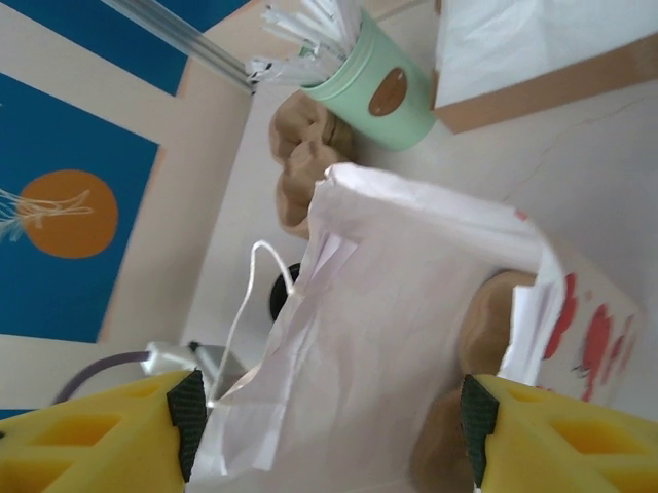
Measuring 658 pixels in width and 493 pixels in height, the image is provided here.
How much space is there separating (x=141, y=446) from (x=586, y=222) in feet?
1.289

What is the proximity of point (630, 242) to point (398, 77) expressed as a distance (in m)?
0.278

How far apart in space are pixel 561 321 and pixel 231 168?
0.777 m

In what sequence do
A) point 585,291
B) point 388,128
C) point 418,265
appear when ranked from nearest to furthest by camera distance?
point 585,291, point 418,265, point 388,128

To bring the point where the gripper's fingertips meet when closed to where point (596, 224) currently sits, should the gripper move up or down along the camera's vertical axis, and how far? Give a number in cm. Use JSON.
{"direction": "up", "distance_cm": 5.3}

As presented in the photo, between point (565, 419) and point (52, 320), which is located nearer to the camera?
point (565, 419)

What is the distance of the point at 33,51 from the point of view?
26.57 inches

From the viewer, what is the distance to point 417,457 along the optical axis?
0.356m

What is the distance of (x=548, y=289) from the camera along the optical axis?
15.7cm

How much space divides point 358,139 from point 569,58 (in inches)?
11.67

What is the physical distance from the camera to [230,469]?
223 mm

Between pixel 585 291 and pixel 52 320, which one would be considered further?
pixel 52 320

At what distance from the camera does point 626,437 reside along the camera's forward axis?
0.209ft

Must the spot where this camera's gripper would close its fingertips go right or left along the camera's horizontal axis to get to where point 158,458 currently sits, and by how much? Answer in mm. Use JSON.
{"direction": "left", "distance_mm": 32}

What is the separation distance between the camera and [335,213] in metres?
0.220

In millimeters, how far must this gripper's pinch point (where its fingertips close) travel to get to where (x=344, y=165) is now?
130

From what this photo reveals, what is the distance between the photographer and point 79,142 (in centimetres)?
72.9

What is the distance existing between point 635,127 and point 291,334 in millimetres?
348

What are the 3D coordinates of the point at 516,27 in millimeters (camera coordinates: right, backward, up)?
(194, -410, 225)

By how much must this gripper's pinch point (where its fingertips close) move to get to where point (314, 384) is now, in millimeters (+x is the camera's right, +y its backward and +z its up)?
(-10, -169, -57)

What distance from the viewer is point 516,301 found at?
16.4 centimetres

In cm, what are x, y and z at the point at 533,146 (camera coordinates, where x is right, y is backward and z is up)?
(21.0, -40.8, 10.2)

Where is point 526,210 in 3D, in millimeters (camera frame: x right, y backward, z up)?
(197, -396, 36)

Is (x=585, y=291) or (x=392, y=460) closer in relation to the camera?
(x=585, y=291)

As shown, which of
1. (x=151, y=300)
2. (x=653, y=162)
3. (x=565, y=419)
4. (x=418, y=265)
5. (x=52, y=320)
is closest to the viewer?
(x=565, y=419)

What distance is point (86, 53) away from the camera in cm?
72.9

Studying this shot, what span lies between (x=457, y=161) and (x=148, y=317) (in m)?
0.683
